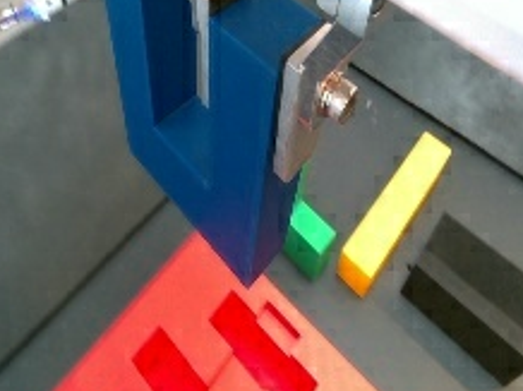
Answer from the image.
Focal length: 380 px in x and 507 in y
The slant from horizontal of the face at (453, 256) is 51 deg.
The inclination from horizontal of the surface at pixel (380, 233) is 0 deg.
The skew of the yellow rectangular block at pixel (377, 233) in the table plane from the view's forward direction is 38 deg.
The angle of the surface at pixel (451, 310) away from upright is 1 deg.
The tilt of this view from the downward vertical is 39 deg.
